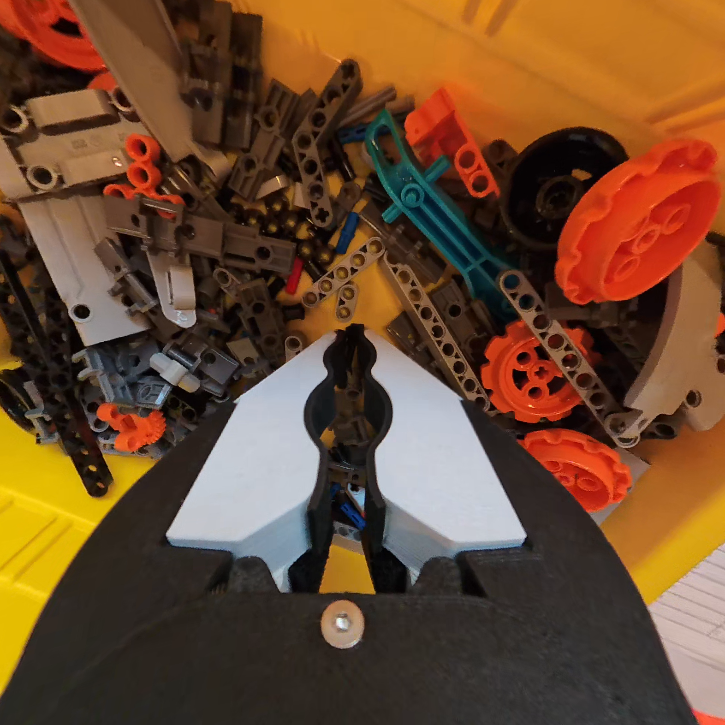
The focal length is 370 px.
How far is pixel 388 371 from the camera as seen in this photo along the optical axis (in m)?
0.108

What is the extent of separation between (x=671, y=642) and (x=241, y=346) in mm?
291

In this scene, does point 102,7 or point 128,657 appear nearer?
point 128,657

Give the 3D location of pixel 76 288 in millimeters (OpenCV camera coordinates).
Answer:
(-102, -26, 129)

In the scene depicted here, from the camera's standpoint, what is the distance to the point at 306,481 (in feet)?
0.244

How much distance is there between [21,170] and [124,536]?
121 mm

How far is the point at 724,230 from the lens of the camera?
4.55 inches

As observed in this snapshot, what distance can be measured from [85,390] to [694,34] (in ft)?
0.669

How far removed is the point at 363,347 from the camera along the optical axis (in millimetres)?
123

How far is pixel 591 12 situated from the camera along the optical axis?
66 millimetres

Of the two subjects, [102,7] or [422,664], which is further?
[102,7]

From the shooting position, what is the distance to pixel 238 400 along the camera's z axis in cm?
9.6

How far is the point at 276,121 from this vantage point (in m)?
0.126

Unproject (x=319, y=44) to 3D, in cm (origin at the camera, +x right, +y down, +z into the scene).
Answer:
(-1.4, -10.1, 11.8)

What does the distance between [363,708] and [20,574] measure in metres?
0.145

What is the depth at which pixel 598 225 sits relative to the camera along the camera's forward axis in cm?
8.6

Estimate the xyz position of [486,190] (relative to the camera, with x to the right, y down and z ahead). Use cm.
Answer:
(3.7, -5.2, 11.3)

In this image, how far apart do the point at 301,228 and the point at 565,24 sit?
96mm

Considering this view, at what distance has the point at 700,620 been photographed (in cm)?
21.0

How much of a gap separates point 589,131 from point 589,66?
0.064ft
